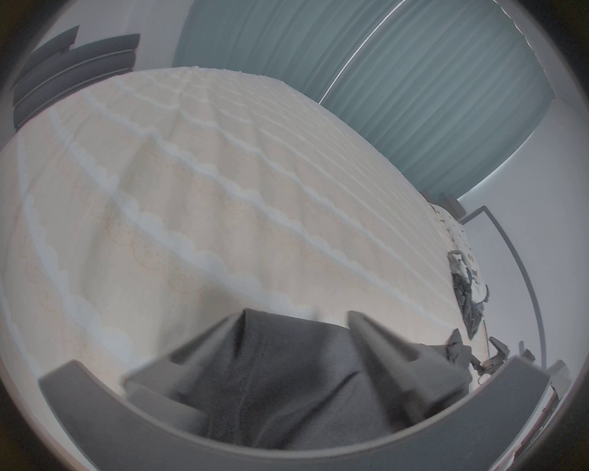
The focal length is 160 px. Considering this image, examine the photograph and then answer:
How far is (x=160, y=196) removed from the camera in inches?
4.20

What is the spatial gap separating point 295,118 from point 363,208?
31.9cm

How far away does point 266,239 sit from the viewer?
139 mm

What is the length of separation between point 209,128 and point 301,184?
0.153 metres

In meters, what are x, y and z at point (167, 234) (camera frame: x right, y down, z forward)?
(-0.092, -0.001, 0.098)

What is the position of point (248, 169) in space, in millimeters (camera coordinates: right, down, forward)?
(-53, -77, 174)

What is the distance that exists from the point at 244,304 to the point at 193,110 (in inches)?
11.34

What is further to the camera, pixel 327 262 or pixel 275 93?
pixel 275 93

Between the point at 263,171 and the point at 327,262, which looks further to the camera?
the point at 263,171

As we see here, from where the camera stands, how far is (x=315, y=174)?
0.251 m

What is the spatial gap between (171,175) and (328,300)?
187mm

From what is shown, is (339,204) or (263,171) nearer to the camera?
(263,171)

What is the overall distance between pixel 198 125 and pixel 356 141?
0.759 m

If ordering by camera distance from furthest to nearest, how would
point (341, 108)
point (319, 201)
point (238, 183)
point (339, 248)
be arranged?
point (341, 108), point (319, 201), point (339, 248), point (238, 183)

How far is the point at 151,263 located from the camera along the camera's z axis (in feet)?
0.273

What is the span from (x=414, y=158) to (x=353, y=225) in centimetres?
157.1

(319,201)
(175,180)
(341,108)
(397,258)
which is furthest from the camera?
(341,108)

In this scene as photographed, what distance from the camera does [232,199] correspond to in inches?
5.64

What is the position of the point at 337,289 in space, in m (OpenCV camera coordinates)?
(0.044, 0.054, 0.152)

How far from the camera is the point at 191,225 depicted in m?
0.111

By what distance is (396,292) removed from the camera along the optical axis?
20.2cm

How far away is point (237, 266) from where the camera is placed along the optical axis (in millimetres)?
115

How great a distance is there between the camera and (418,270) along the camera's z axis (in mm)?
282
